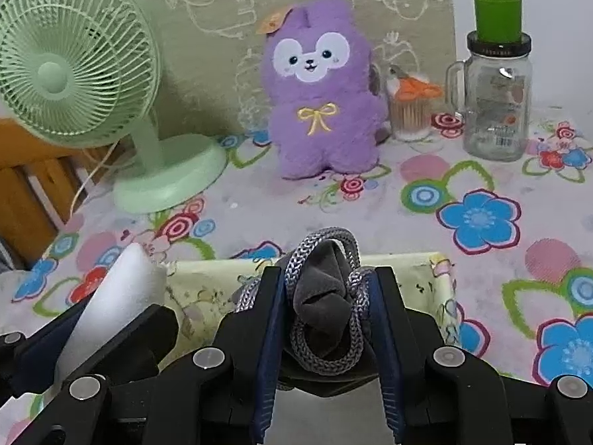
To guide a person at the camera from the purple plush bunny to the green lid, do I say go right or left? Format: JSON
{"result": "right"}

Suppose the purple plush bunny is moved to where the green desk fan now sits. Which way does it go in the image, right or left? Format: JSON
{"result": "left"}

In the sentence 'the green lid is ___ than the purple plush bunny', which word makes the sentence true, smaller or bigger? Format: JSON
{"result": "smaller"}

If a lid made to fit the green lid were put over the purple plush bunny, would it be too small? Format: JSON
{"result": "yes"}

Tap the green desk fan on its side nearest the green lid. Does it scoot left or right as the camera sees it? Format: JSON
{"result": "left"}

